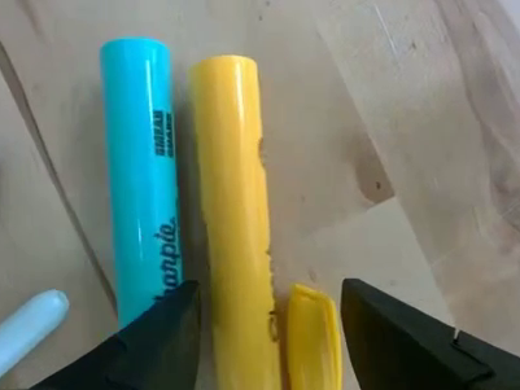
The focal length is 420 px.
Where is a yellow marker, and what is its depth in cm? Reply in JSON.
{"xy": [223, 75], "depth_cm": 10.5}
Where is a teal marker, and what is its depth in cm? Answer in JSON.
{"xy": [134, 56], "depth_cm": 10.3}
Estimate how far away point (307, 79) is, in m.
0.121
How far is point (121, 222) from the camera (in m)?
0.105
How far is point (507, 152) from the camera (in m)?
0.122
